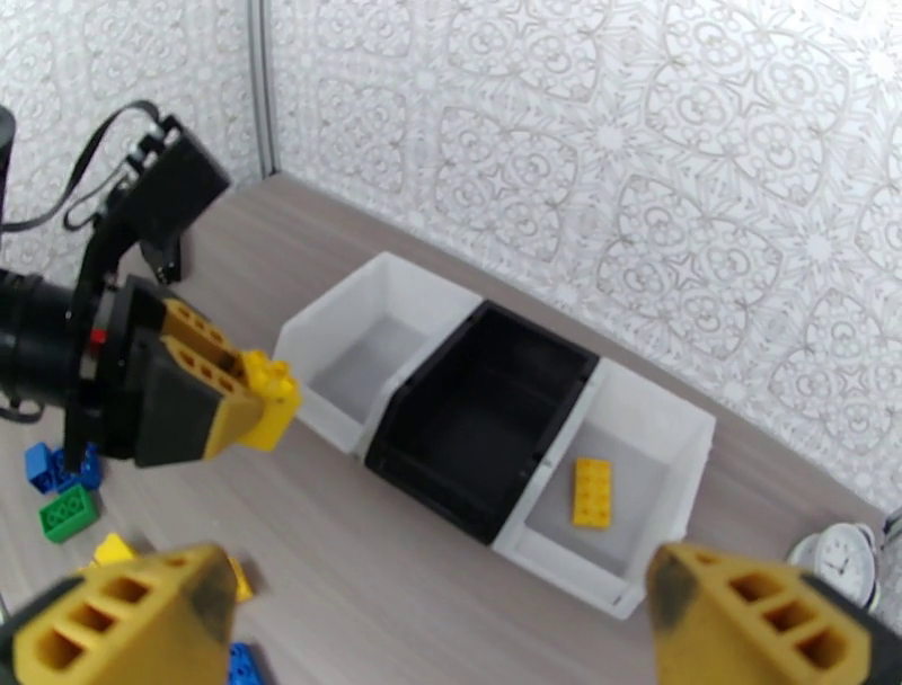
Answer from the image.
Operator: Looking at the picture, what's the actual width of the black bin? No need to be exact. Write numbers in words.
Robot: twelve centimetres
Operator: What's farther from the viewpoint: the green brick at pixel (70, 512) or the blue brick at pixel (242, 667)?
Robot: the green brick
